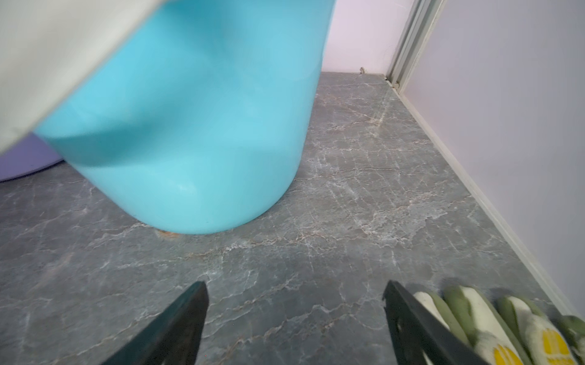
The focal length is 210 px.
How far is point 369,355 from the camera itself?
5.20 inches

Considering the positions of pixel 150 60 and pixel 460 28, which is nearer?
pixel 150 60

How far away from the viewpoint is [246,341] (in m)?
0.132

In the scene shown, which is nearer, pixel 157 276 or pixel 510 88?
pixel 157 276

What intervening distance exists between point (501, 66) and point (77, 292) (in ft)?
1.620

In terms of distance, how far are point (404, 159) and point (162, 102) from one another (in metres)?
0.253

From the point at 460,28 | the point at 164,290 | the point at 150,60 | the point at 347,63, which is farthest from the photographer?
the point at 347,63

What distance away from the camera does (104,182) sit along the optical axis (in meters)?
0.106

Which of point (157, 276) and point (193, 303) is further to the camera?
point (157, 276)

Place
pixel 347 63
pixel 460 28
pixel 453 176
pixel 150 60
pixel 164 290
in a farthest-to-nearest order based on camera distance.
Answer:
1. pixel 347 63
2. pixel 460 28
3. pixel 453 176
4. pixel 164 290
5. pixel 150 60

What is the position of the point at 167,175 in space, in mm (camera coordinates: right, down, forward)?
(-60, -3, 100)

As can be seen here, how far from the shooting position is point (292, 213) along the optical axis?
0.624 feet

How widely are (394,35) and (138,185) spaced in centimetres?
51.7

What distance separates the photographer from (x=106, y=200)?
0.608 ft

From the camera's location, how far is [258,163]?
0.121m

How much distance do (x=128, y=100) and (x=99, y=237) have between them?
0.155 meters

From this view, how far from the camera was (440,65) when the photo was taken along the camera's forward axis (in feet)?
1.178

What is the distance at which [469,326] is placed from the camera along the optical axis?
142 millimetres

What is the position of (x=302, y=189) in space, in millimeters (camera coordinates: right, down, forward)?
(10, 6, 208)

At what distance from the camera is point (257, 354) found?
0.129 metres

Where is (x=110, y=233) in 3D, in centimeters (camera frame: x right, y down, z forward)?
(-14.8, 3.8, 16.8)

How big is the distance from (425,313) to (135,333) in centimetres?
16.3

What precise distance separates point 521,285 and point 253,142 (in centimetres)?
23.5
